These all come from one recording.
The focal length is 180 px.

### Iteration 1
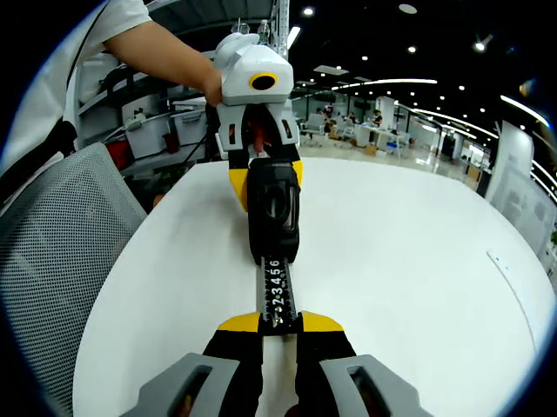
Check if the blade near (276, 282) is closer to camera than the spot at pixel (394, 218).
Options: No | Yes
Yes


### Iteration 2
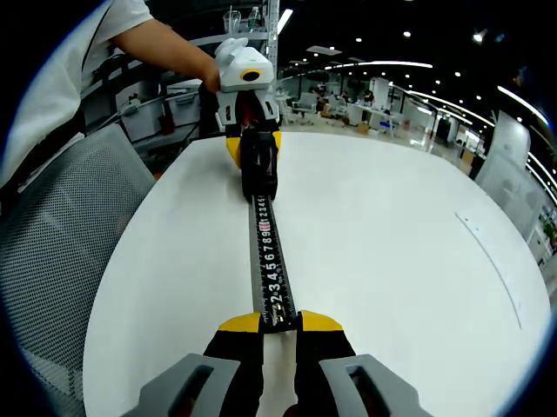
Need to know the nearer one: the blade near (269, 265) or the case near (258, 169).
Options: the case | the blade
the blade

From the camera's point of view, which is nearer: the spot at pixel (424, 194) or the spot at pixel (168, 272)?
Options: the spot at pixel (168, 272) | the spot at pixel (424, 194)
the spot at pixel (168, 272)

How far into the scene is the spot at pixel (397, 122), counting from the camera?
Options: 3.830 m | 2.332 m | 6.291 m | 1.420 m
3.830 m

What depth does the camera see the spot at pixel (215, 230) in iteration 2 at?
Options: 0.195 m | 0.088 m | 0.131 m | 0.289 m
0.195 m

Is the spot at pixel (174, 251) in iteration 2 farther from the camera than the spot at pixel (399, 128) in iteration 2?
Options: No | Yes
No


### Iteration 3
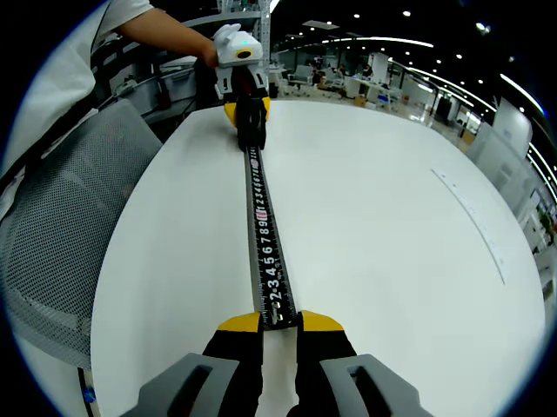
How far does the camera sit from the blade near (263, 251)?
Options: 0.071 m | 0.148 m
0.148 m


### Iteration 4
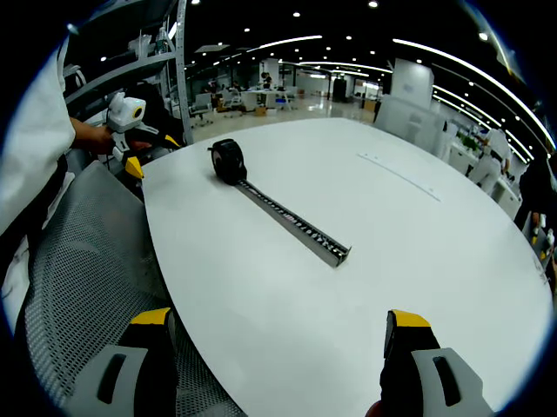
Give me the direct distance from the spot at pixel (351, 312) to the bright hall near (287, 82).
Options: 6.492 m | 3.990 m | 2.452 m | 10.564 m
6.492 m

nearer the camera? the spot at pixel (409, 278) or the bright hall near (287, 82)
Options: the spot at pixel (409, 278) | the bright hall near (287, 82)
the spot at pixel (409, 278)

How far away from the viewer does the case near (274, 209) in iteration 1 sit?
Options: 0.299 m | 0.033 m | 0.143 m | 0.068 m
0.143 m

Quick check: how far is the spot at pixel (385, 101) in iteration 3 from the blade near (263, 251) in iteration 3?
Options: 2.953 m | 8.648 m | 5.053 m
5.053 m

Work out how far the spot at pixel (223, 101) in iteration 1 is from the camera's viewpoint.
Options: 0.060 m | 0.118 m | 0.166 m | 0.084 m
0.166 m

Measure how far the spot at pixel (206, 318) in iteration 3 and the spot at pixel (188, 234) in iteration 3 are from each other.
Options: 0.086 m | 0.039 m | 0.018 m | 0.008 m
0.086 m

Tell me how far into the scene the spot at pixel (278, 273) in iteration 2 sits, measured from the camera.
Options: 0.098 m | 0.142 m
0.142 m

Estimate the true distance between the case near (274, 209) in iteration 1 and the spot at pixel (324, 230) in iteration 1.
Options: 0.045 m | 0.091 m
0.091 m

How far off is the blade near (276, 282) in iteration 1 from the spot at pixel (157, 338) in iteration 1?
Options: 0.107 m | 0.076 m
0.107 m

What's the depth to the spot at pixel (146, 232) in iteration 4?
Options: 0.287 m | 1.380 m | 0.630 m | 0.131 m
0.287 m

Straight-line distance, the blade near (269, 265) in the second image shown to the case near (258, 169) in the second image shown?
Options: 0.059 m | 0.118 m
0.118 m

